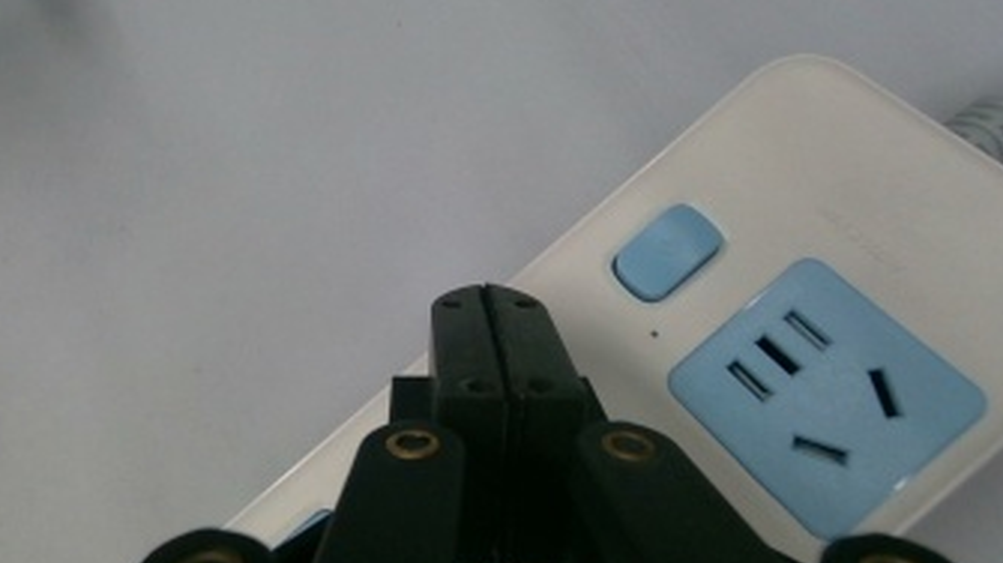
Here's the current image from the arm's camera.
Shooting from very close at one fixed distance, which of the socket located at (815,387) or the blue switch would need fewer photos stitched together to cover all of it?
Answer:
the blue switch
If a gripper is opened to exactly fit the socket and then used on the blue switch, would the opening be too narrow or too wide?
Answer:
too wide
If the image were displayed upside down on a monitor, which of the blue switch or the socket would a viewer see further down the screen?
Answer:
the blue switch
